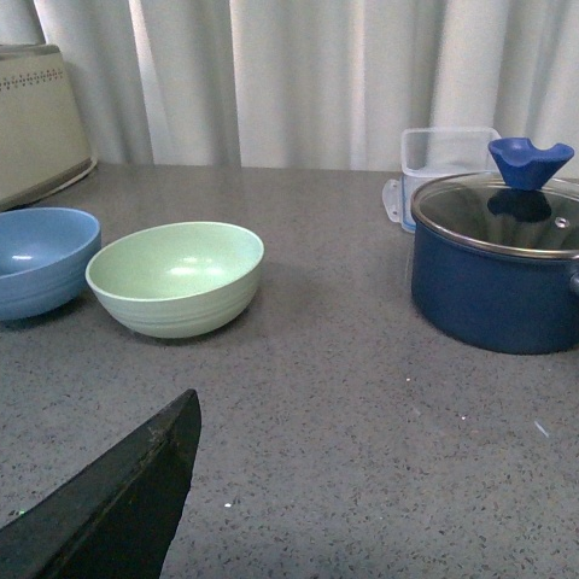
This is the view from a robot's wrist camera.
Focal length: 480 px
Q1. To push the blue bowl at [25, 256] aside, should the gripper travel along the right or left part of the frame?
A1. left

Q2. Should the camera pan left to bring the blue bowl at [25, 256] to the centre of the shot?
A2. yes

